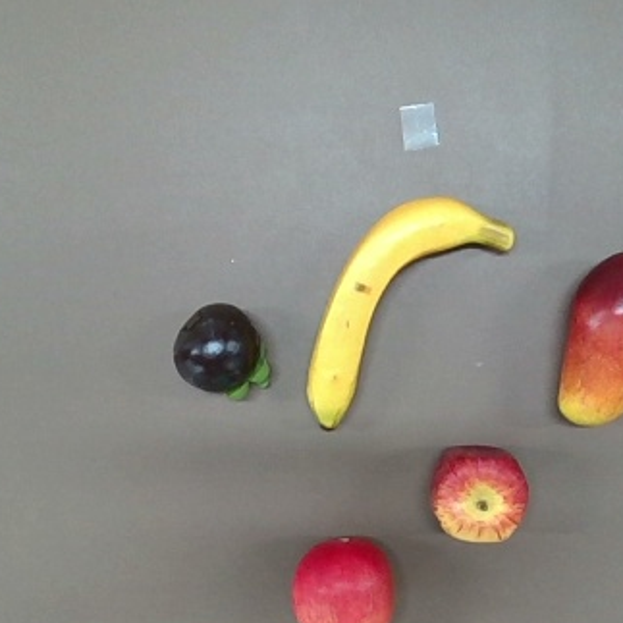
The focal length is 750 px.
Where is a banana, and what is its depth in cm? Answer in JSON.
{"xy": [363, 290], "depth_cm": 50.7}
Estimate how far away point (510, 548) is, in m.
0.569
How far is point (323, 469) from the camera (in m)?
0.569
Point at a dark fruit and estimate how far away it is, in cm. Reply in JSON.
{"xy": [218, 350], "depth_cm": 50.4}
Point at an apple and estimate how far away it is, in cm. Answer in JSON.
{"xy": [481, 496], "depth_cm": 50.2}
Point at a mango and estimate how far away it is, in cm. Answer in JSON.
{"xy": [616, 338], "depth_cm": 48.1}
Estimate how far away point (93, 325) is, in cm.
56.1
